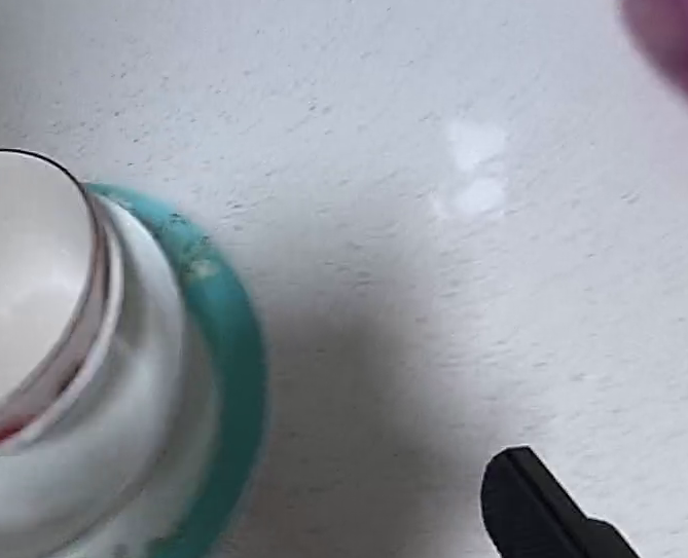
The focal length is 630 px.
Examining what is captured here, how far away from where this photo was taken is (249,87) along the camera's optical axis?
33.7cm

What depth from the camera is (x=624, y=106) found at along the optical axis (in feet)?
1.096

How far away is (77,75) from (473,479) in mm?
318

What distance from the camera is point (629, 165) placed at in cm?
31.2

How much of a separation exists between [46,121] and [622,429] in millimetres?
342

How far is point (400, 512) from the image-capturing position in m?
0.226

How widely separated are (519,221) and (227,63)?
0.190 meters

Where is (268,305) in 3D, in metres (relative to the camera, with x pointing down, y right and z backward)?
(0.011, -0.032, -0.265)

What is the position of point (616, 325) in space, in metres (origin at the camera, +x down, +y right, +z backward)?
(0.021, 0.125, -0.265)

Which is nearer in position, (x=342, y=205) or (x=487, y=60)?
(x=342, y=205)

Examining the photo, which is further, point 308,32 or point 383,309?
point 308,32

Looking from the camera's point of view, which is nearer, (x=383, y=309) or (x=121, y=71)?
(x=383, y=309)

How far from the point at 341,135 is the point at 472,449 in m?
0.170

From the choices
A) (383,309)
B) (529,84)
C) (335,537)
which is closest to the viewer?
(335,537)

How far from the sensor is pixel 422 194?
298mm

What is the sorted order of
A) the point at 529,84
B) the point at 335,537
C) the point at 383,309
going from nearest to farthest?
the point at 335,537, the point at 383,309, the point at 529,84

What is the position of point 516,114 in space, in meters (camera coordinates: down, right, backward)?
(-0.088, 0.097, -0.327)

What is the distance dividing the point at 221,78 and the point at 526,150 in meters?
0.175

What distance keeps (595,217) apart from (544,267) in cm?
4.5

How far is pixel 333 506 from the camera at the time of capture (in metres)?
0.227

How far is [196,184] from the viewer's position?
298mm

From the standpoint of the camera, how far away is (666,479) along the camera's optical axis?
230mm

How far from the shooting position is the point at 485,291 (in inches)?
10.73
